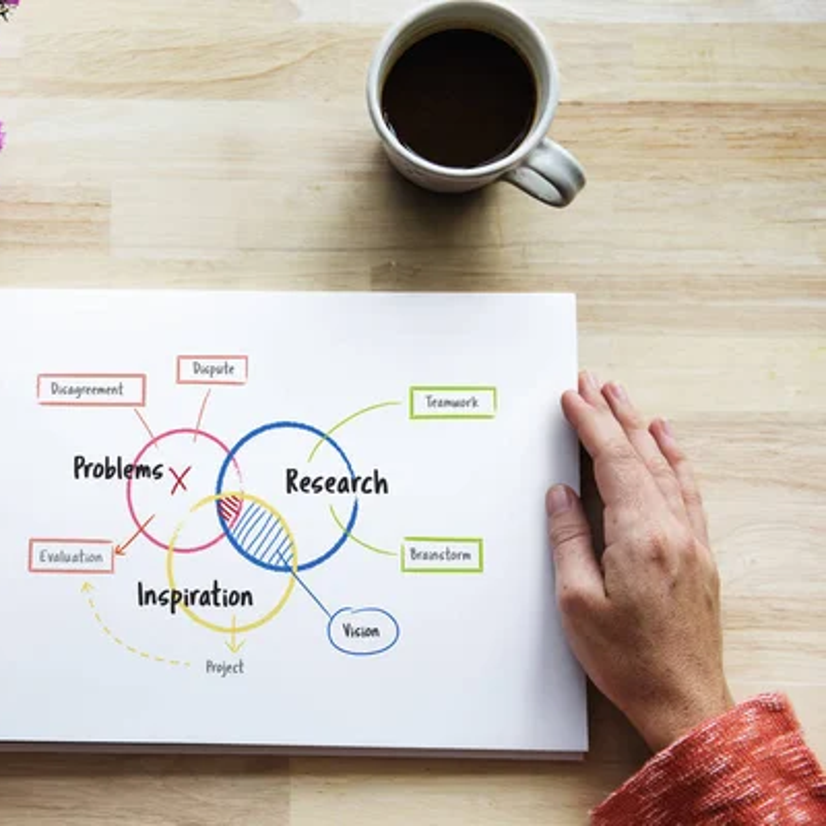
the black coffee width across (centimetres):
7.0
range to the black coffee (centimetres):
68.7
